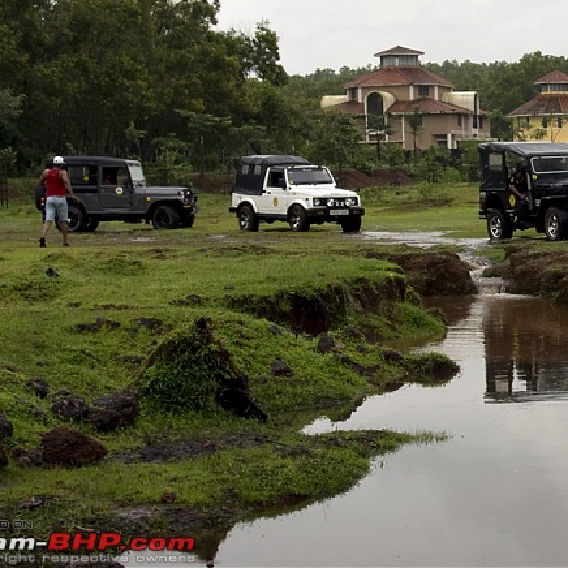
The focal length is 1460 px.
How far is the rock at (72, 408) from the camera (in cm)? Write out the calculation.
Edges: (50, 406), (89, 406)
True size ≈ 30.6 cm
Size in the image = 89 - 50 = 39 px
Distance = focal length × true size / size in the image = 1460 × 30.6 / 39 = 1145.5 cm
